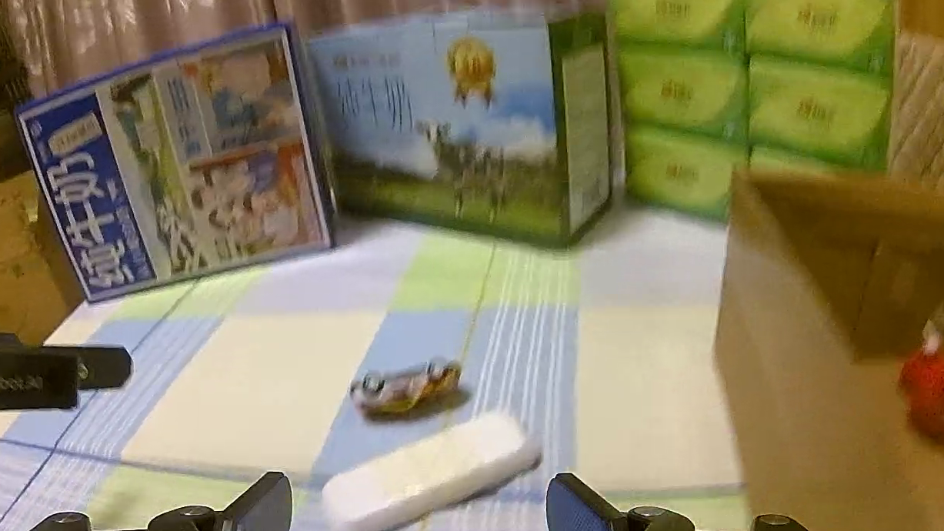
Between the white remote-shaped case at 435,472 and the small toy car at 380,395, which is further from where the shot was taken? Farther: the small toy car
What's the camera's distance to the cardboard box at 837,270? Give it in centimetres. About 27.8 centimetres from the camera.
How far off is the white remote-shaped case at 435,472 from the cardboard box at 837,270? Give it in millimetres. ~267 millimetres
